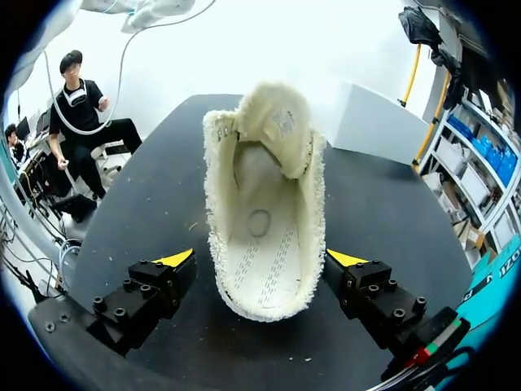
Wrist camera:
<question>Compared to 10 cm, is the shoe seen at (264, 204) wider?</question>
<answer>no</answer>
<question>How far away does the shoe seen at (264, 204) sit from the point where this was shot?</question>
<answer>173 mm</answer>
